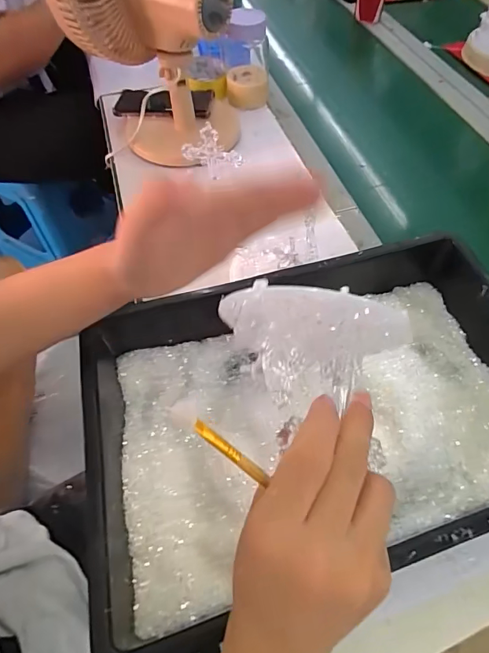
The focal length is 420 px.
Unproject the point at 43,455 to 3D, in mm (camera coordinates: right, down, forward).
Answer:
(-431, 272, 1008)

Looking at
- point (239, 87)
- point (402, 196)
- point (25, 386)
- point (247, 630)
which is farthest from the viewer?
point (402, 196)

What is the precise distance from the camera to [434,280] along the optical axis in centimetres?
50.7

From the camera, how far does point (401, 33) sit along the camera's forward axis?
3.077ft

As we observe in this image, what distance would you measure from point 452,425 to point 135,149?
2.036 ft

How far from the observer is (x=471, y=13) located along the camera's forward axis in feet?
3.452

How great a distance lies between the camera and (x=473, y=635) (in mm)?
357

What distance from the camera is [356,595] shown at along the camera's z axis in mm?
214

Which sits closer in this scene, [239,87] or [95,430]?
[95,430]

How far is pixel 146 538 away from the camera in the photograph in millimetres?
373

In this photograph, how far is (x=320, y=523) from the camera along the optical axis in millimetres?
216

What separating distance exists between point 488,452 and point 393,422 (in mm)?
92

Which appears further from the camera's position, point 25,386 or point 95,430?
point 25,386

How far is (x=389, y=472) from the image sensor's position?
0.408 metres

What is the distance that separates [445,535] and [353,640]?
0.123 m

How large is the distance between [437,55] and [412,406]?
0.870 metres

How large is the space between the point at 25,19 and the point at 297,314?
0.774m

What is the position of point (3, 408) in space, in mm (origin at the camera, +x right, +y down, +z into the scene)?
(-436, 143, 845)

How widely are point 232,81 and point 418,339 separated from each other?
0.558 m

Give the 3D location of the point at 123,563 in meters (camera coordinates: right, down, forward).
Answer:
(-0.090, 0.179, 0.360)

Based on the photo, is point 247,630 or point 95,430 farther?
point 95,430

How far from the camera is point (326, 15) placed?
1.212 metres

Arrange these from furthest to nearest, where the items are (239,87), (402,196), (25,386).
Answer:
(402,196) > (25,386) > (239,87)
